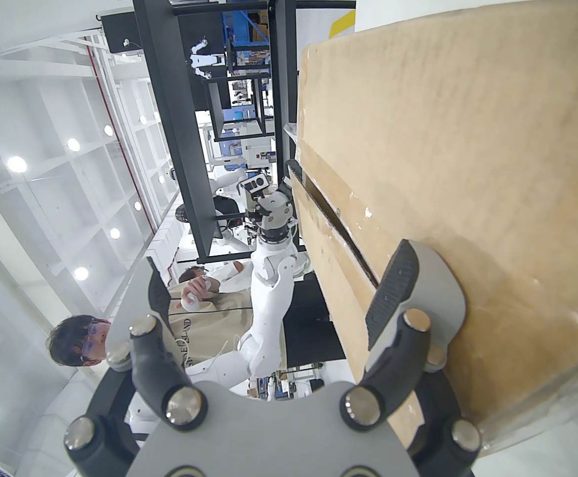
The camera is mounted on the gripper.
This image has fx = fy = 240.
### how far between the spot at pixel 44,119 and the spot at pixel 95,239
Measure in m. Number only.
1.90

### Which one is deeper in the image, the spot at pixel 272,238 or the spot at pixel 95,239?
spot at pixel 95,239

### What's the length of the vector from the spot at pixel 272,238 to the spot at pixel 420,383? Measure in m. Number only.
0.43

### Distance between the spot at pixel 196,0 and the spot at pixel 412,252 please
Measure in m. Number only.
4.45

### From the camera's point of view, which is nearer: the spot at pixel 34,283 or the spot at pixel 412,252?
spot at pixel 412,252

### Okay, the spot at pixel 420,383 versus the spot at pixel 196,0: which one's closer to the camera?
spot at pixel 420,383

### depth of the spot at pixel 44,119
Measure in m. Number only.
3.01

